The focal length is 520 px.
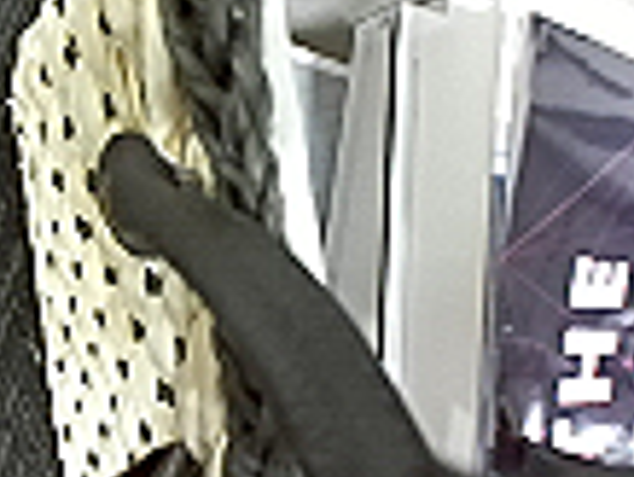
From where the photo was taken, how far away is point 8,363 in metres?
0.208

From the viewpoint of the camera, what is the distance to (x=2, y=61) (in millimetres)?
205

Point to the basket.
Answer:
(101, 247)

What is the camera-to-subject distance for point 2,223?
0.205 metres

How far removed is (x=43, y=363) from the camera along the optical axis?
0.715ft

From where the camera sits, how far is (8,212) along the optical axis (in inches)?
8.15

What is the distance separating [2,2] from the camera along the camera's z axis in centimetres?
20.3
